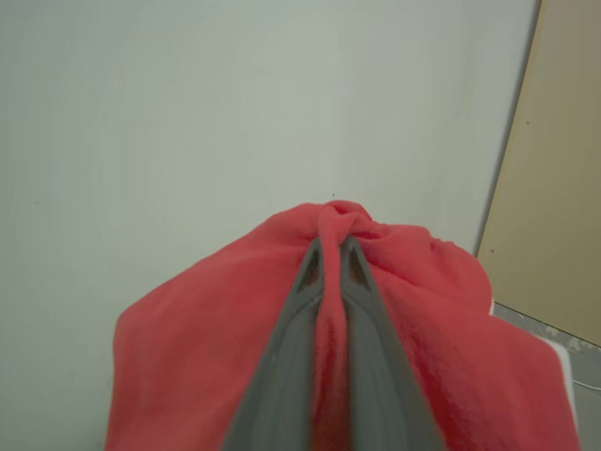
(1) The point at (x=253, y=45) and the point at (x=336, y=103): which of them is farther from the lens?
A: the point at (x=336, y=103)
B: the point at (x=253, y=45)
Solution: A
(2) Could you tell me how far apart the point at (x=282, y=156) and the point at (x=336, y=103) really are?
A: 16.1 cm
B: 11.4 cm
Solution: A
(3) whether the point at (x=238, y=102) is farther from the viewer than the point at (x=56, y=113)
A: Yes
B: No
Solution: A
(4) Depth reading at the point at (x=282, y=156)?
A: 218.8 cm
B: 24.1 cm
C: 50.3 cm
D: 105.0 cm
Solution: C
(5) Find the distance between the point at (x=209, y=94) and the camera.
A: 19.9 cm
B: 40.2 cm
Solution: B
